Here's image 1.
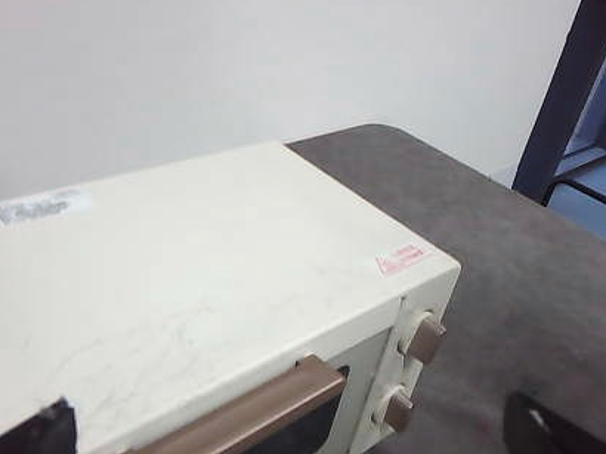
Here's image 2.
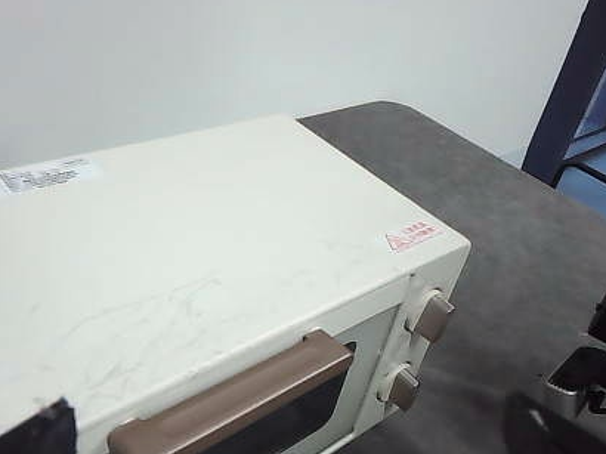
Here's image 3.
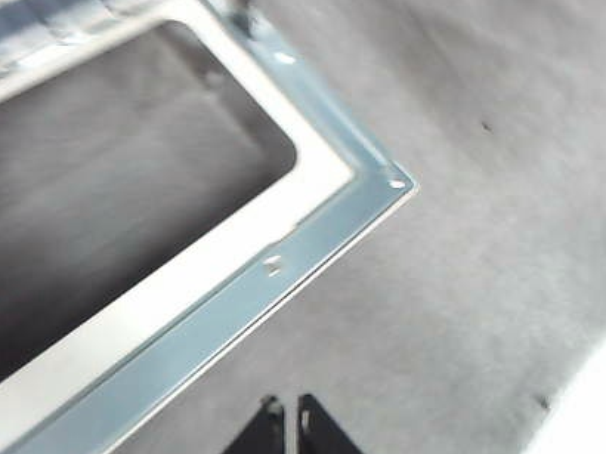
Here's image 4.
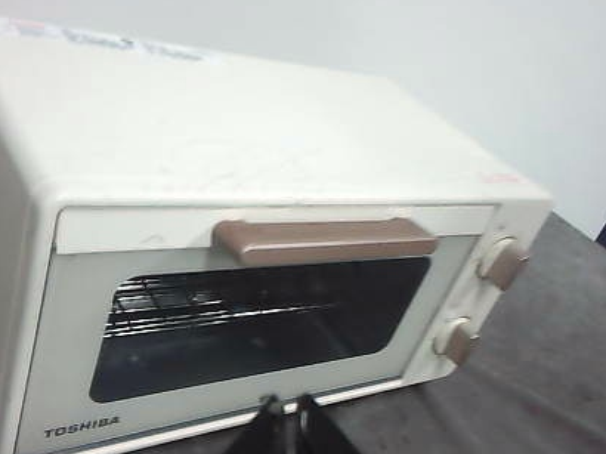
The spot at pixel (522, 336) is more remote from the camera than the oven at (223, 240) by 41.3 cm.
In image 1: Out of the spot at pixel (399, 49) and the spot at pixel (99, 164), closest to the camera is the spot at pixel (99, 164).
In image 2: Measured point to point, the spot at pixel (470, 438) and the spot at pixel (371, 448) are 9.6 cm apart.
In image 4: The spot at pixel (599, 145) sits 144.4 cm from the camera.
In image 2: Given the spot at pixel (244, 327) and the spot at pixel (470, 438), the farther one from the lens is the spot at pixel (470, 438).
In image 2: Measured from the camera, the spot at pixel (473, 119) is 143.3 cm away.
